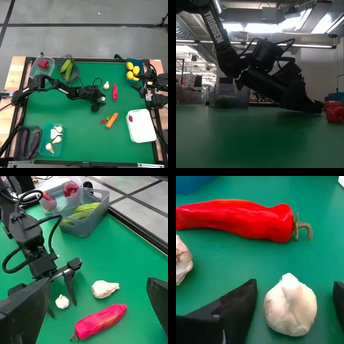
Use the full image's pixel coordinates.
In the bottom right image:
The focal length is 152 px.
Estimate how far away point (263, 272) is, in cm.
12.2
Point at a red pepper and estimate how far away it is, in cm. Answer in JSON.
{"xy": [238, 219], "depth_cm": 13.2}
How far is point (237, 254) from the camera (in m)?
0.134
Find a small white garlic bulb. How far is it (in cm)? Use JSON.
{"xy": [290, 305], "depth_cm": 7.8}
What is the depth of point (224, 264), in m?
0.126
